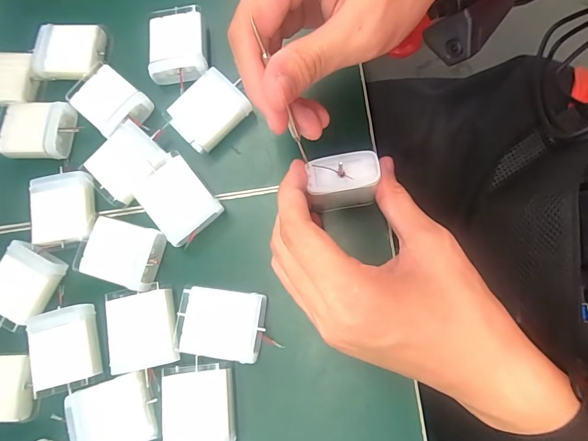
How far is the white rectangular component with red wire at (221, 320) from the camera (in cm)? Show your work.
Edges: (176, 328), (265, 328)
Actual span ≈ 5.6 cm
Apparent span = 265 − 176 = 89 px
Focal length ≈ 400 px
Distance = focal length × actual span ÷ apparent span = 400 × 5.6 ÷ 89 = 25.2 cm
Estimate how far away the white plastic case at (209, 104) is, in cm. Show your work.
Edges: (181, 136), (235, 84)
Actual span ≈ 5.4 cm
Apparent span = √((235 − 181)² + (136 − 84)²) = 75 px
Distance = focal length × actual span ÷ apparent span = 400 × 5.4 ÷ 75 = 28.8 cm
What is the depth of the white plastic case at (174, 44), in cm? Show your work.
Edges: (177, 7), (177, 84)
Actual span ≈ 5.8 cm
Apparent span = 84 − 7 = 77 px
Distance = focal length × actual span ÷ apparent span = 400 × 5.8 ÷ 77 = 30.1 cm
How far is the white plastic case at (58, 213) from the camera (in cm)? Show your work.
Edges: (62, 173), (62, 244)
Actual span ≈ 5.0 cm
Apparent span = 244 − 173 = 71 px
Distance = focal length × actual span ÷ apparent span = 400 × 5.0 ÷ 71 = 28.2 cm
